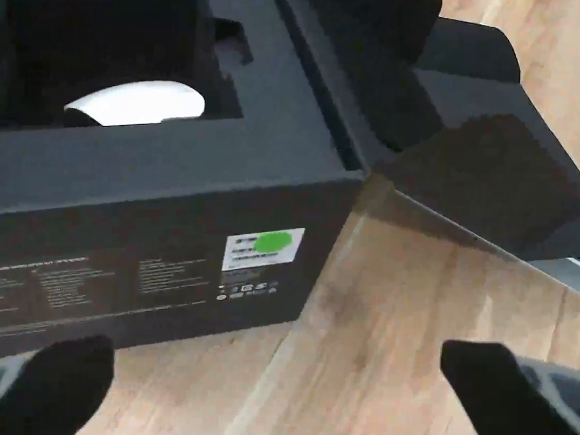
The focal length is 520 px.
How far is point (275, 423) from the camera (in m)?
0.311
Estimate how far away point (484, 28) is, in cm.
52.6
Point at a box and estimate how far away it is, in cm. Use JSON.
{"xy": [26, 226], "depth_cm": 20.1}
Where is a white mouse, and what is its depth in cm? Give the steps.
Position in the image: (156, 100)
Endpoints: (75, 109), (202, 96)
Size in the image = sqrt((202 - 75)**2 + (109 - 96)**2) = 128 px
Physical size ~ 6.8 cm
Distance from the camera = focal length * physical size / size in the image = 520 * 6.8 / 128 = 27.6 cm
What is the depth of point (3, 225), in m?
0.198
